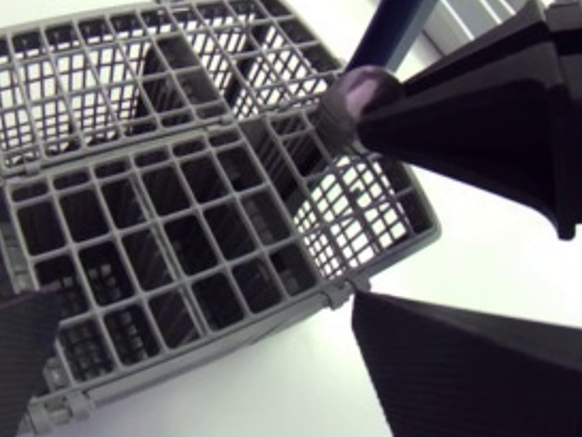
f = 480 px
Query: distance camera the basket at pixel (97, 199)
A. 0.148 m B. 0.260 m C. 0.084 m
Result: A
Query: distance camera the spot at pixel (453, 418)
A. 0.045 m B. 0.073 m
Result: B
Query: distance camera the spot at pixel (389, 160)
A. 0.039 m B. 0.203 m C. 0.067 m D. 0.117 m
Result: B
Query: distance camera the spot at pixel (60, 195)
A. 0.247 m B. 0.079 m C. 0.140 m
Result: C
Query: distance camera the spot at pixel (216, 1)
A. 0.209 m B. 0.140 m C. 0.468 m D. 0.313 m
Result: A
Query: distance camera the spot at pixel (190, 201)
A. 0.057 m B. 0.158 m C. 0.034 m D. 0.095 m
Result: B
